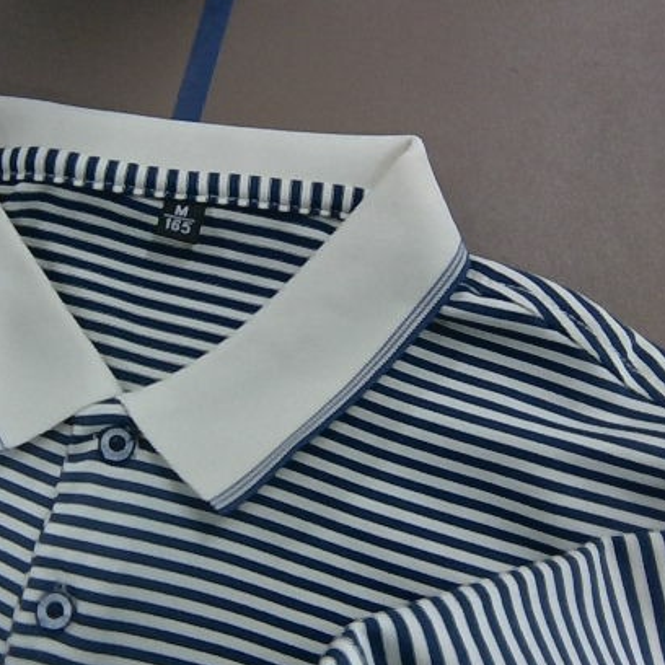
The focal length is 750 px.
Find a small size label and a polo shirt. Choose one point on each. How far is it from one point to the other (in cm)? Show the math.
Small size label: at (180, 222), depth ≈ 24.5 cm
Polo shirt: at (70, 452), depth ≈ 23.0 cm
Offset in the image plane ≈ 7.9 cm
Depth offset = 24.5 - 23.0 = 1.5 cm
Distance = √(offset in the image plane² + depth offset²) = √(7.9² + 1.5²) = 8.0 cm
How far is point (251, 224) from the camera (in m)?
0.24
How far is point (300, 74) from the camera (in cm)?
26.1
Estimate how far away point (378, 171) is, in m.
0.24
